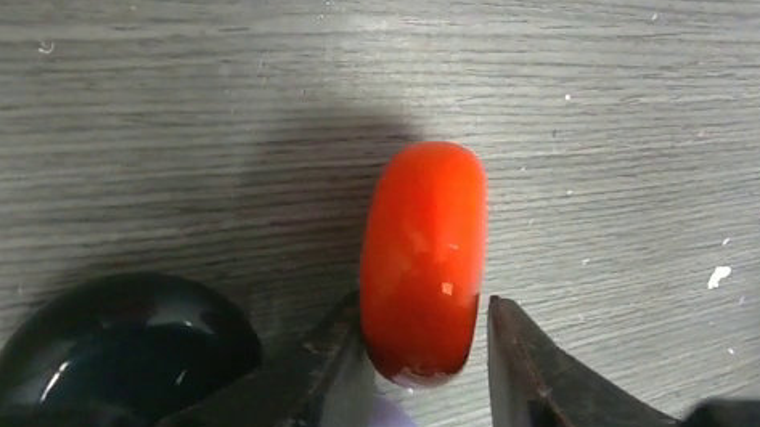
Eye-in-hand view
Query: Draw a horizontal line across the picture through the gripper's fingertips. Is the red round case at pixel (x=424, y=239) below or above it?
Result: above
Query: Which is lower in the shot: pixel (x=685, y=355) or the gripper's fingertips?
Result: pixel (x=685, y=355)
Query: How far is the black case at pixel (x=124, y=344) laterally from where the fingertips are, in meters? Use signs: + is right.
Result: -0.051
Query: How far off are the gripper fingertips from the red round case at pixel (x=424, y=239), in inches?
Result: 1.7
